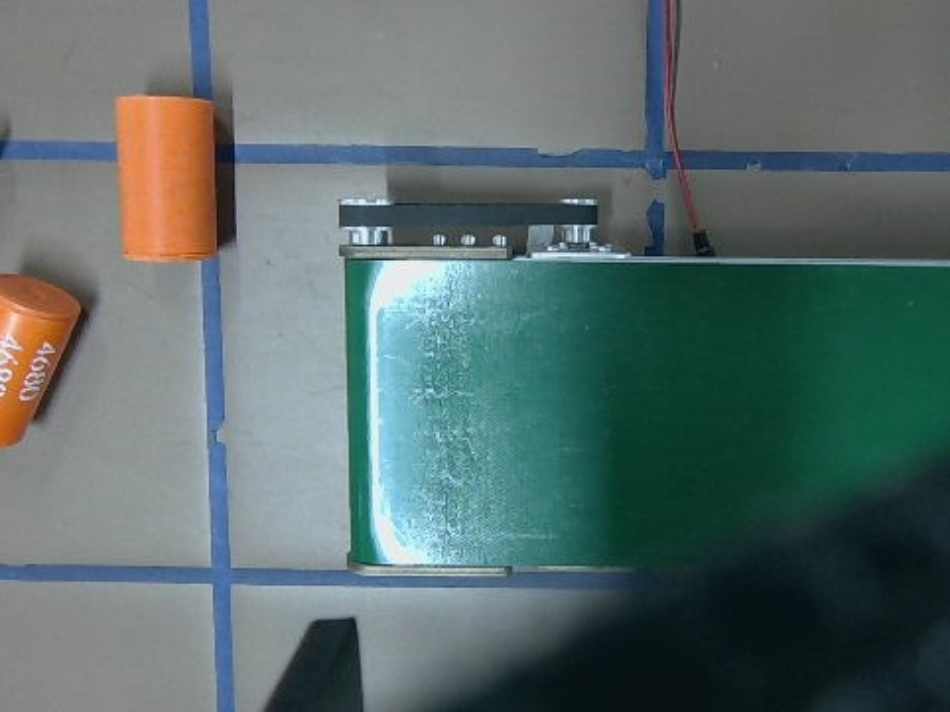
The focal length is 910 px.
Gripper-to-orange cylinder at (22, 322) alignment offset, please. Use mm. left: 285 millimetres, up: 15 millimetres
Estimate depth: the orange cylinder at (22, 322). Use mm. about 460 millimetres
